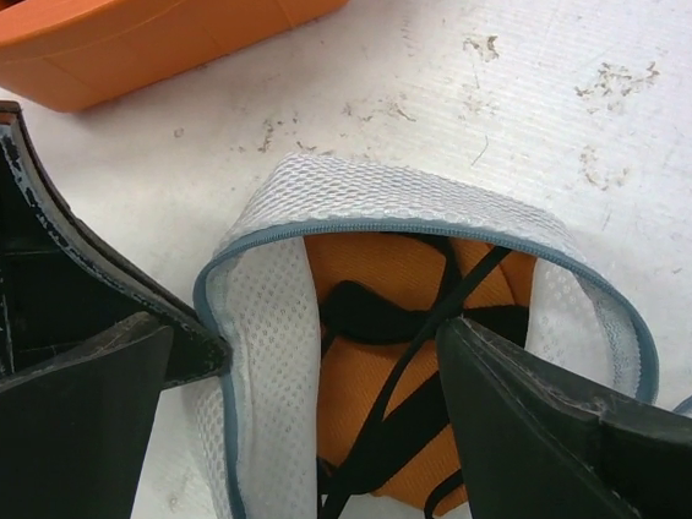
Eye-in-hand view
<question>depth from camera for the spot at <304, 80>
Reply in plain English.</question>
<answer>Around 0.32 meters.</answer>
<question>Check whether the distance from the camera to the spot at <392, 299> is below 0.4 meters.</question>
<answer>yes</answer>
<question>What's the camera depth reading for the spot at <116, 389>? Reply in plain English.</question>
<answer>That's 0.11 meters.</answer>
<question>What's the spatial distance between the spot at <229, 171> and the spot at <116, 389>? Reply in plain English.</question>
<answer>Roughly 0.22 meters.</answer>
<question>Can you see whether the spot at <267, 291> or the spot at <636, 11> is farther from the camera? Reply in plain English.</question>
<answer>The spot at <636, 11> lies farther out.</answer>
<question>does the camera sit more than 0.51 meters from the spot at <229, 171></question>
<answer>no</answer>
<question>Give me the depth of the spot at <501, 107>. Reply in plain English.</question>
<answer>The spot at <501, 107> sits about 0.28 meters away.</answer>
